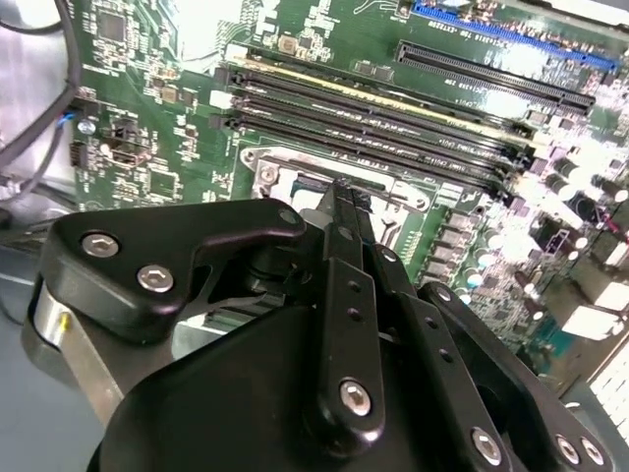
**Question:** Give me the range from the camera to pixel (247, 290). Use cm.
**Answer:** 10.5 centimeters or so.

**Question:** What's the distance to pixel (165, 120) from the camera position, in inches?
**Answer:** 7.9 inches, roughly.

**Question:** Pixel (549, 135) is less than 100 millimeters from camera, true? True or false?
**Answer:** false

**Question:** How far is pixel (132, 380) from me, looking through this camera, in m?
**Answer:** About 0.065 meters.

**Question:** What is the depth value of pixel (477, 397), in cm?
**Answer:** About 7.4 centimeters.

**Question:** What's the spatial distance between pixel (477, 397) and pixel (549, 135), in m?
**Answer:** roughly 0.160 meters

